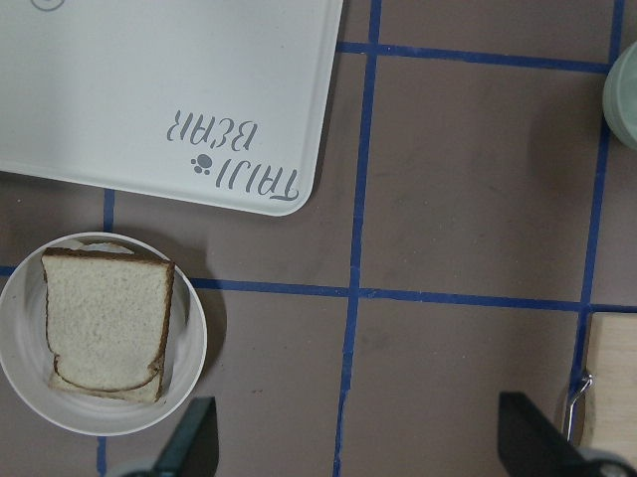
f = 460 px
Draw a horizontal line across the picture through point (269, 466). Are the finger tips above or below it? The finger tips appear above point (269, 466) in the picture.
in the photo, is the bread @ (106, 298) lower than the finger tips No.
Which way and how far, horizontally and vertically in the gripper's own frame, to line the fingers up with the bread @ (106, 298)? It's 20.4 cm left and 2.4 cm down in the gripper's frame.
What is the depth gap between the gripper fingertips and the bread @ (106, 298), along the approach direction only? 25.2 cm along the approach axis.
